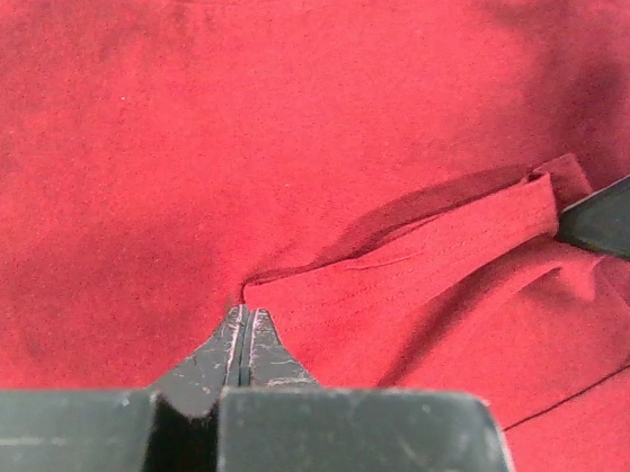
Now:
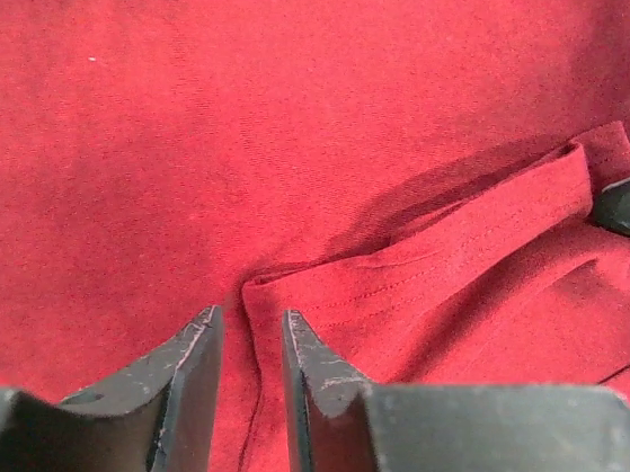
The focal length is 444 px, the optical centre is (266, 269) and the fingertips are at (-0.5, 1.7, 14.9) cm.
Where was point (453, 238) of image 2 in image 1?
[430, 245]
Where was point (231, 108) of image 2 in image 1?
[234, 136]
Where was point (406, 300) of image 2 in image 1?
[388, 297]
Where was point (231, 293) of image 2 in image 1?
[234, 292]
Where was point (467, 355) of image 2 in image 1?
[448, 352]
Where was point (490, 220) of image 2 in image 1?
[465, 232]
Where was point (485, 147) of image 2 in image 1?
[456, 169]
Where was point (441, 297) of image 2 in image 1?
[422, 297]
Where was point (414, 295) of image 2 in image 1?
[395, 293]
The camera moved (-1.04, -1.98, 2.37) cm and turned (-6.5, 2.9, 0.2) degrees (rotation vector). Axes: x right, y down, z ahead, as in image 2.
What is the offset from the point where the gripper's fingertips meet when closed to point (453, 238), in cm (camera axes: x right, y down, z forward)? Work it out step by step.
Match in image 1: (430, 245)
Lens distortion: small
Without the rotation = (430, 245) rotated by (6.5, -2.9, -0.2) degrees = (407, 194)
Shift in x = 407 − 453 = -46 px
Pixels from centre = 407 − 266 = 141 px
Depth = (focal length × move right − pixels from centre × move ahead) ÷ shift = (444 × (-1.04) − 141 × 2.37) ÷ (-46) = (-461.76 − 334.17) ÷ (-46) = -795.93 ÷ (-46) = 17.3 cm
Right of the camera = (x − centre x) × depth ÷ focal length = (453 − 266) × 17.3 ÷ 444 = 7.3 cm
Down from the camera = (y − centre y) × depth ÷ focal length = (238 − 269) × 17.3 ÷ 444 = -1.2 cm
From the fingertips = (right, down, depth) − fingertips = (7.3, -1.2, 17.3) − (-0.5, 1.7, 14.9) = (7.8, -2.9, 2.4) cm
Between the fingers? no
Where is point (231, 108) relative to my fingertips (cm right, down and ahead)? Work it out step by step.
Match in image 1: (234, 136)
Lens distortion: small
Without the rotation = (234, 136) rotated by (6.5, -2.9, -0.2) degrees = (209, 78)
Shift in y = 78 − 108 = -30 px
Pixels from centre = 78 − 269 = -191 px
Depth = (focal length × move down − pixels from centre × move ahead) ÷ shift = (444 × (-1.98) − (-191) × 2.37) ÷ (-30) = (-879.12 − (-452.67)) ÷ (-30) = -426.45 ÷ (-30) = 14.2 cm
Right of the camera = (x − centre x) × depth ÷ focal length = (231 − 266) × 14.2 ÷ 444 = -1.1 cm
Down from the camera = (y − centre y) × depth ÷ focal length = (108 − 269) × 14.2 ÷ 444 = -5.1 cm
From the fingertips = (right, down, depth) − fingertips = (-1.1, -5.1, 14.2) − (-0.5, 1.7, 14.9) = (-0.6, -6.8, -0.7) cm
Between the fingers? no
